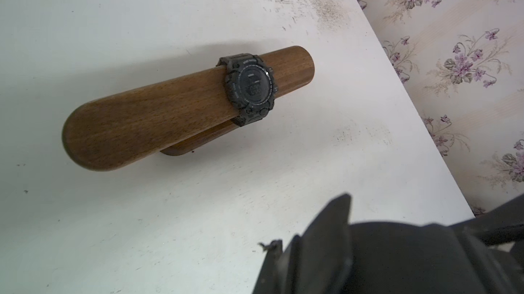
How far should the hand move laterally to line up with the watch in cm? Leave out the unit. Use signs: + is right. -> -4
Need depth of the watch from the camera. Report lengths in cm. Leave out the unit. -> 24
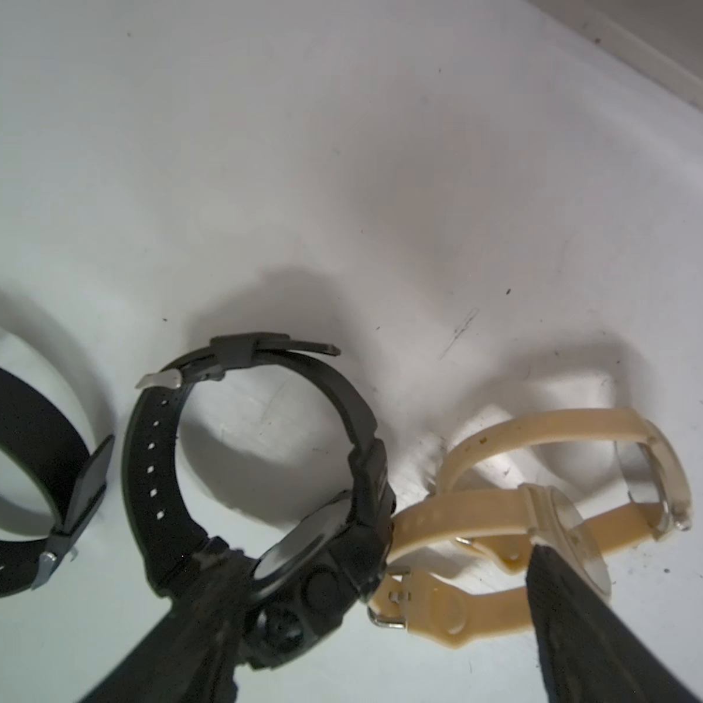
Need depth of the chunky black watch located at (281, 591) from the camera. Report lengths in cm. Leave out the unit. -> 9
